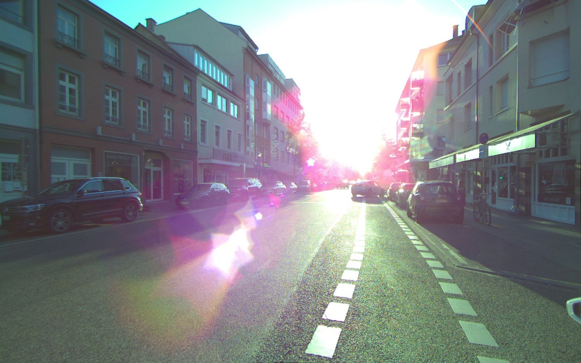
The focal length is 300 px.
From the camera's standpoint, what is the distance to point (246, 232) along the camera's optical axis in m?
8.18

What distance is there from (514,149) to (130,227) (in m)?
15.6

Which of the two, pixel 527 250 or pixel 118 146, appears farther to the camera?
pixel 118 146

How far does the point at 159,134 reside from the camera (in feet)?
65.3

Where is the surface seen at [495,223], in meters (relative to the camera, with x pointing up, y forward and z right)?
(-1.33, 10.29, 7.01)

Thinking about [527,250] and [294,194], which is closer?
[527,250]

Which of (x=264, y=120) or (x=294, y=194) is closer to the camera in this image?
(x=294, y=194)

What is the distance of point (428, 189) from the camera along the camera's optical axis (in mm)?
11150

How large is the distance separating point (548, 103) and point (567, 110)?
2.59 feet

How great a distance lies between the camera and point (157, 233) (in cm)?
809

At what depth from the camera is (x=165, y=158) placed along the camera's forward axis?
2083cm

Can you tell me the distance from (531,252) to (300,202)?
12672mm

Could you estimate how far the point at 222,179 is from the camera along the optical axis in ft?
95.6

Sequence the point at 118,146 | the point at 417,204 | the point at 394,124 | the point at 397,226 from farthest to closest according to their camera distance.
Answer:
the point at 394,124 > the point at 118,146 > the point at 417,204 > the point at 397,226

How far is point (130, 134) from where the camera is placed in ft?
56.3

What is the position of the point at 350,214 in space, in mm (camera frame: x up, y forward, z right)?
(-1279, 12719, 2483)

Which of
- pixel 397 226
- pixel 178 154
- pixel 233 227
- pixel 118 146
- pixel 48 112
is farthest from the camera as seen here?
pixel 178 154

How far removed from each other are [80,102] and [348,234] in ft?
47.1

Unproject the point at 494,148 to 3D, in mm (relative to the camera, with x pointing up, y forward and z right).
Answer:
(1227, 10648, 7230)

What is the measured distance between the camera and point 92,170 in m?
15.1

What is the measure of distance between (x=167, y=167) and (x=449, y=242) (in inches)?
729

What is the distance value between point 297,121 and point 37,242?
36313 mm

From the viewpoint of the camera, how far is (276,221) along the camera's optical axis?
10168mm
